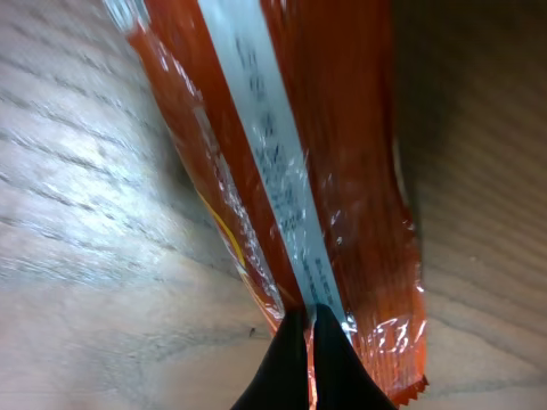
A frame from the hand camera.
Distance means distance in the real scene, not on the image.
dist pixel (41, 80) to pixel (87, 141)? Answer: 1.4 centimeters
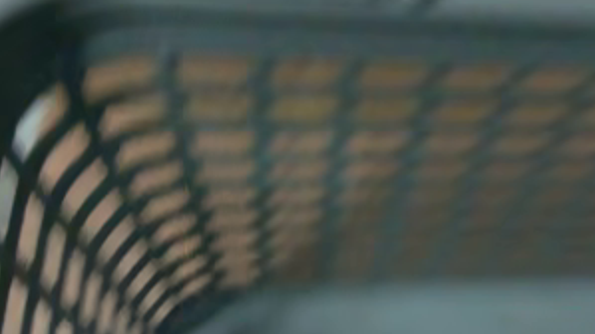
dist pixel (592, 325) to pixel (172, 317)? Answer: 29.7 centimeters
